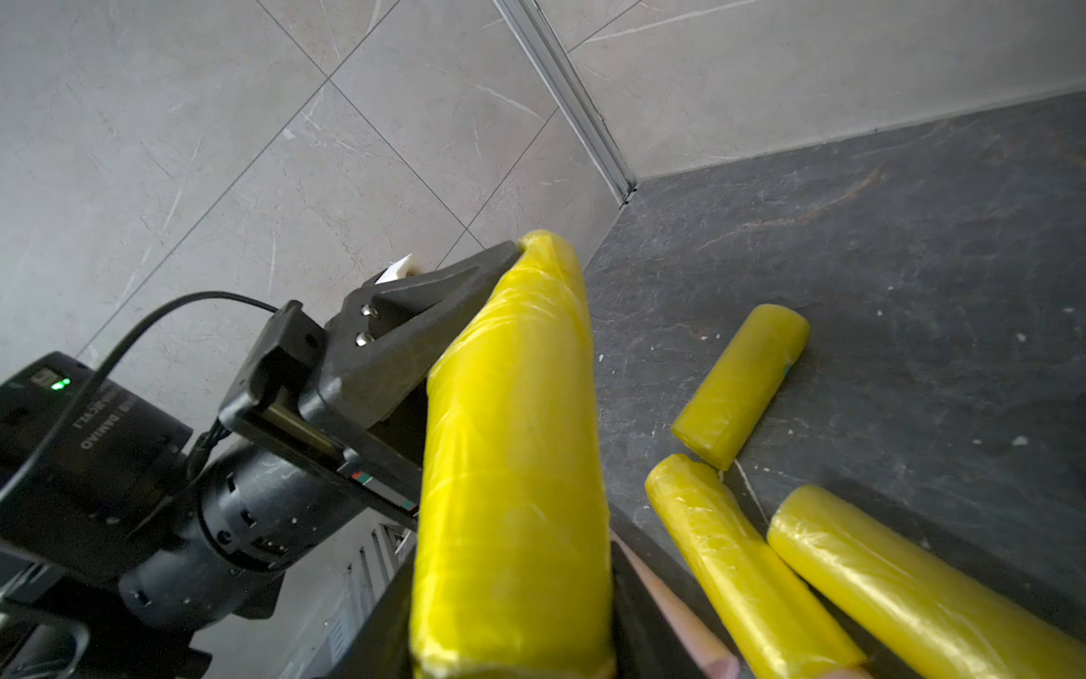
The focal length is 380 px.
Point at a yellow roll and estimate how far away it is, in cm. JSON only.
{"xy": [793, 642], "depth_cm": 20.5}
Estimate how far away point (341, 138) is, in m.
0.50
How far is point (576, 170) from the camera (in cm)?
69.4
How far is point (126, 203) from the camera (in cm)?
41.4
